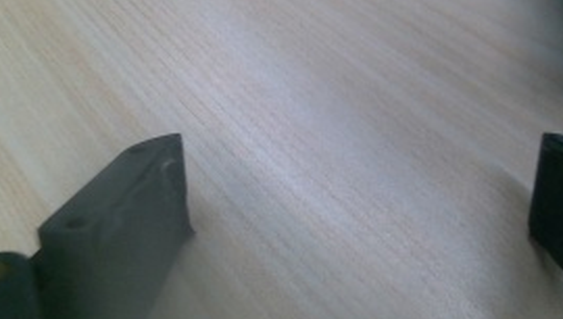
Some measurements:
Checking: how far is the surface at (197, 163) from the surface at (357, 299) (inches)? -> Roughly 2.0 inches.
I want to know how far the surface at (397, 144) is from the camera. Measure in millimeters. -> Close to 111 millimeters.
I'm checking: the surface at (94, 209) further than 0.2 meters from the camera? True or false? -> false
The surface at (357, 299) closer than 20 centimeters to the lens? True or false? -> true
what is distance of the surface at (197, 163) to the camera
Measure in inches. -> 4.5 inches or so.
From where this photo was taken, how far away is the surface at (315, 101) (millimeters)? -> Its depth is about 118 millimeters.
